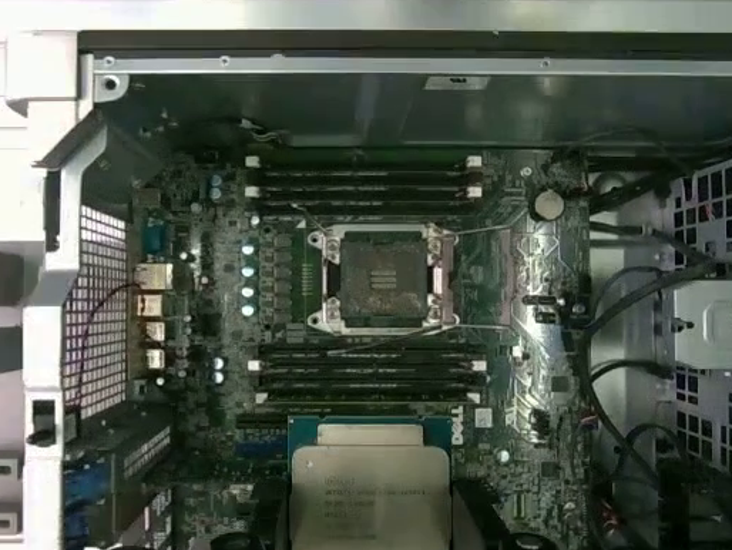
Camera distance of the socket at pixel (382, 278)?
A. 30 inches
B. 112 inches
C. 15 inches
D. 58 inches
C
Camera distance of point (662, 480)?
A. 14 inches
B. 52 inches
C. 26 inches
A
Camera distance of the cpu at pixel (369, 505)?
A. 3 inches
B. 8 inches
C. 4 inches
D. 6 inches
D
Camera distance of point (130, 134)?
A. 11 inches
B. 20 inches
A
